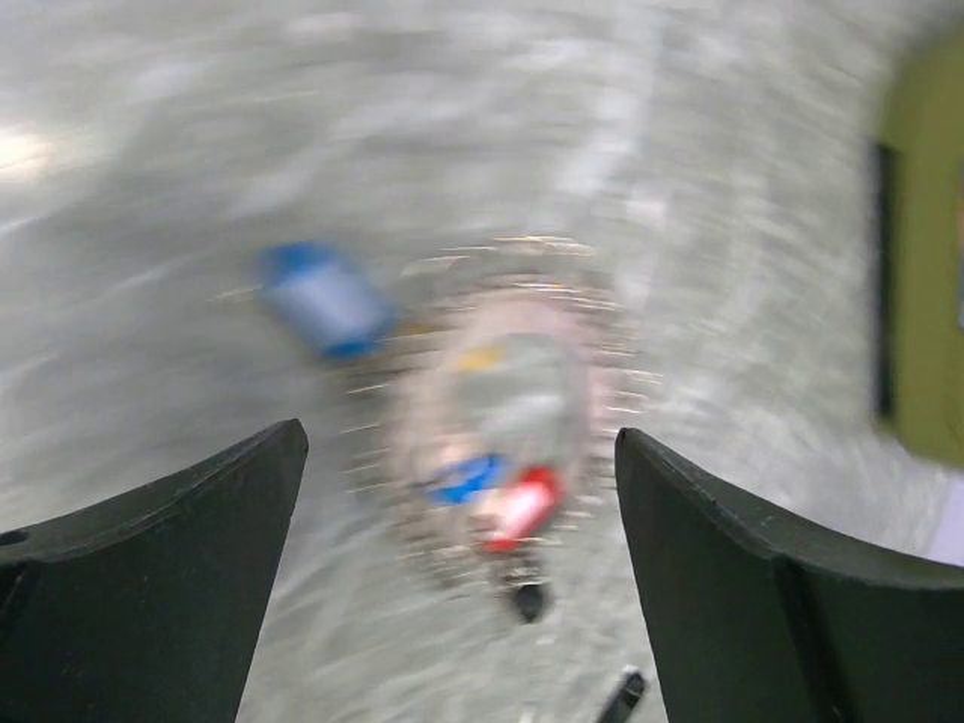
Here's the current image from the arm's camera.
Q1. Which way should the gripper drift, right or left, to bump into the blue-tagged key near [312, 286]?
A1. left

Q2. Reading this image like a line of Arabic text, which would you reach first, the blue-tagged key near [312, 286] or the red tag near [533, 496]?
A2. the red tag

